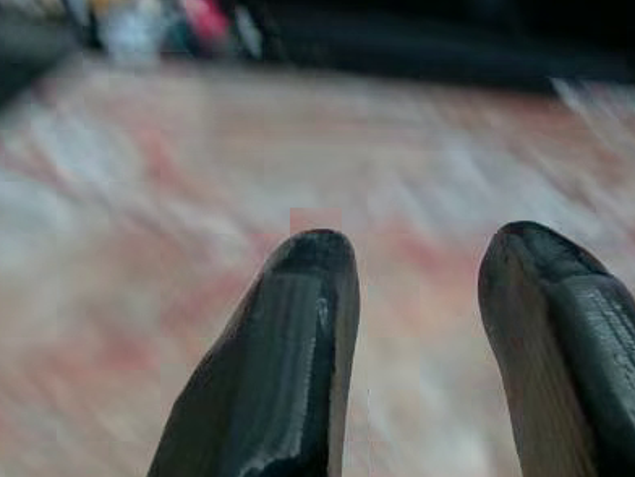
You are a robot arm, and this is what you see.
* **Euclidean the spot at [167, 362]–the spot at [420, 471] (centimeters):** 14.6
* **depth of the spot at [533, 237] (centimeters):** 9.0
* **the spot at [172, 257] depth (centimeters):** 45.4
* **the spot at [462, 205] camera distance (centimeters):** 54.4
* **more distant of the spot at [420, 471] / the spot at [284, 257]:** spot at [420, 471]
* **the spot at [167, 362] depth estimate (centimeters):** 36.8
* **estimated 3D distance, the spot at [284, 257] to the spot at [172, 257] (centimeters):** 37.9
* **the spot at [21, 237] z distance from camera (centimeters):** 46.3
